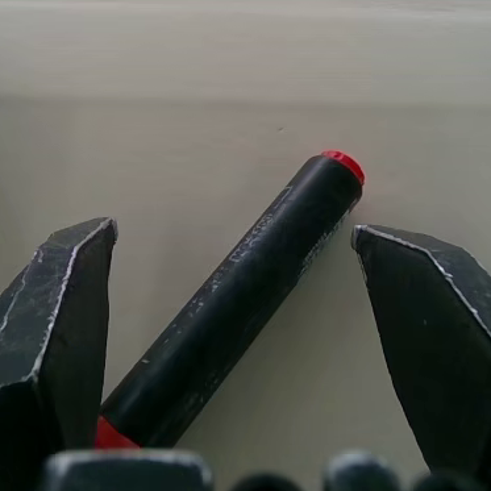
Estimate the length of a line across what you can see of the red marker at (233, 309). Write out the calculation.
Actual span: about 1.8 cm
Opposite edges: (204, 285), (260, 331)
Apparent span = sqrt((260 - 204)^2 + (331 - 285)^2) = 72 px
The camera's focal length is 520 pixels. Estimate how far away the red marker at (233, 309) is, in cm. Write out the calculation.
Distance = focal length * actual span / apparent span = 520 * 1.8 / 72 = 13.0 cm
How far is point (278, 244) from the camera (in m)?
0.134
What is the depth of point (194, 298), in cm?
13.0
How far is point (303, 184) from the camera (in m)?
0.145
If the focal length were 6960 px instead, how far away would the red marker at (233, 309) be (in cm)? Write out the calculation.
Distance = focal length * actual span / apparent span = 6960 * 1.8 / 72 = 174.0 cm
